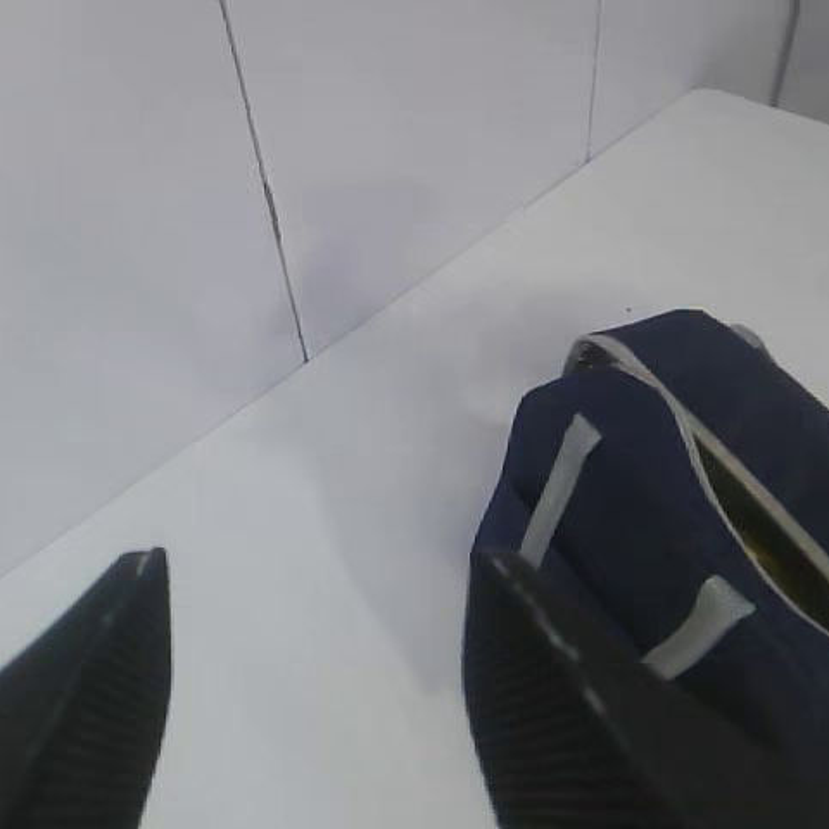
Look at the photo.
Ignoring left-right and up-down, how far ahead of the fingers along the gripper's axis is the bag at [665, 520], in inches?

9.7in more.

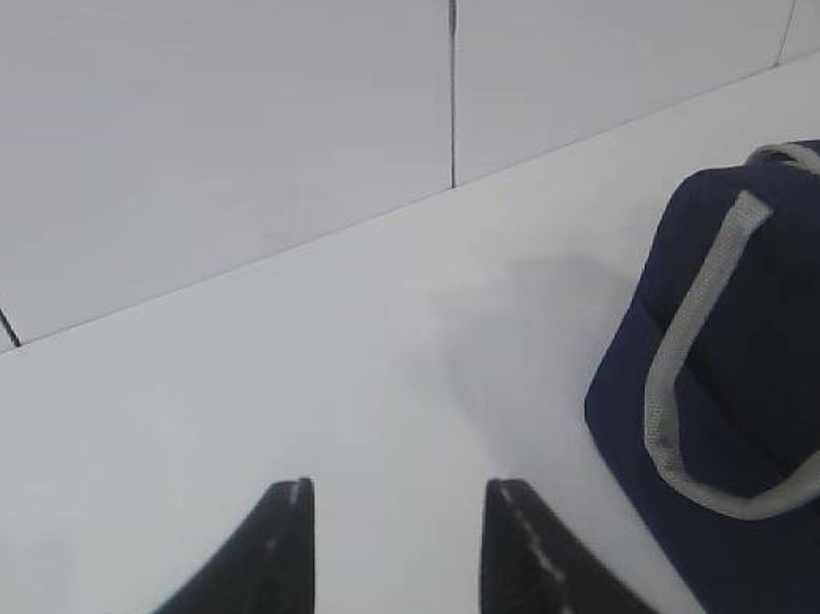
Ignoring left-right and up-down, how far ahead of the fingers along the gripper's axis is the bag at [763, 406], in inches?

8.5in more.

